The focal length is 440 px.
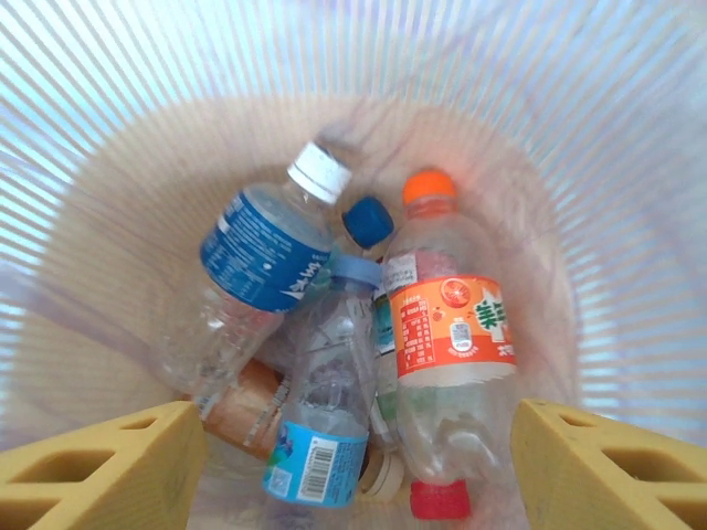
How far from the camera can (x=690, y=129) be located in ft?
0.382

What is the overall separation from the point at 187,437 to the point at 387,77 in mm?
167

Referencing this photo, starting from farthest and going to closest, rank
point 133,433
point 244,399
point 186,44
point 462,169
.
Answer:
point 244,399 > point 462,169 > point 186,44 > point 133,433

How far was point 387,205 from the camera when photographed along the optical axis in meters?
0.291

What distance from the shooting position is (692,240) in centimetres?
11.8

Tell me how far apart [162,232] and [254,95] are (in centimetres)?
10.8

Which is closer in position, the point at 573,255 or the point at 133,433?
the point at 133,433

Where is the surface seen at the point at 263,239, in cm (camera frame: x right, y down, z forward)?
(-4.7, -1.3, 22.4)

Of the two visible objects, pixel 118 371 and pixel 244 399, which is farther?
pixel 244 399

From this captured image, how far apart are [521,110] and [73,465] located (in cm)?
19.1

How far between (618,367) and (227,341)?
194 millimetres

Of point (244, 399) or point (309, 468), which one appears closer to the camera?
point (309, 468)

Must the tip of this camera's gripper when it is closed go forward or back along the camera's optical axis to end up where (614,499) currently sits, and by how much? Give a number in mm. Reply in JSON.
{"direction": "back", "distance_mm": 35}

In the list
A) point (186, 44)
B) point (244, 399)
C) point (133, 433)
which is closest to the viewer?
point (133, 433)

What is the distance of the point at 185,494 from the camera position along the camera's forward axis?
86mm

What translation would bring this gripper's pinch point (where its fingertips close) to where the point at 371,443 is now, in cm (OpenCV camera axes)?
(1.1, 9.0, 20.7)

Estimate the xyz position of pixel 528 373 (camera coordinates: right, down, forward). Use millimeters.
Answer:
(85, 54, 212)

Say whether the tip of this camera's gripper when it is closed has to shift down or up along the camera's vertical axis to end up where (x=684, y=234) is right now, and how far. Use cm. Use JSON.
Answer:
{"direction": "up", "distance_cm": 4.2}

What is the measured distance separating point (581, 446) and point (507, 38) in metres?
0.147

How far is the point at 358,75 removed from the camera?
19.6cm

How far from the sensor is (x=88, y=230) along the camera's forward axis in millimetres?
204

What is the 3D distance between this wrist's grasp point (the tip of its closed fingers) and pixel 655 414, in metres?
0.098

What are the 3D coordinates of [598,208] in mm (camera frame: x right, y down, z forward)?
(90, -21, 160)

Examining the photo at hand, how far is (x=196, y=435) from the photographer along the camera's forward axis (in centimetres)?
9.1

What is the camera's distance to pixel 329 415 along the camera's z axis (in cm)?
23.6

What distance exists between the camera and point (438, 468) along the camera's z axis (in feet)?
0.655
